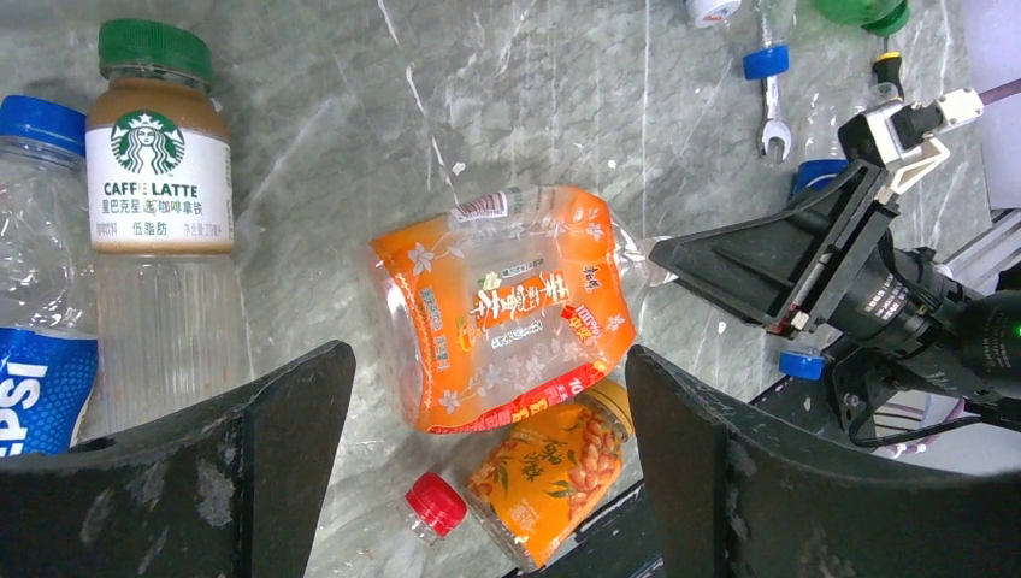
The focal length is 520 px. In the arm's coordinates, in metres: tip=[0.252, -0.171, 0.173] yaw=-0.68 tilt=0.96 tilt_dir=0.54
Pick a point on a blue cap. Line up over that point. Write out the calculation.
Blue cap: at (40, 121)
Where the gripper would land: (403, 329)
Offset right in the picture ~ -0.139 m
Offset up in the picture ~ 0.084 m
Picture right, in the arm's axes = (cos(yaw), sin(yaw)) = (cos(-0.68), sin(-0.68)) = (0.778, -0.629)
Picture up, in the arm's axes = (-sin(yaw), cos(yaw)) = (0.629, 0.778)
Move = offset right * picture right + offset up * picture up = -0.139 * (0.778, -0.629) + 0.084 * (0.629, 0.778) = (-0.055, 0.153) m
Target = tip + move = (0.252, -0.171) + (-0.055, 0.153) = (0.197, -0.018) m
Distance to move = sqrt((-0.055)**2 + 0.153**2) = 0.163 m
Lined up before moving (within 0.02 m)? 0.163 >= 0.02, so no
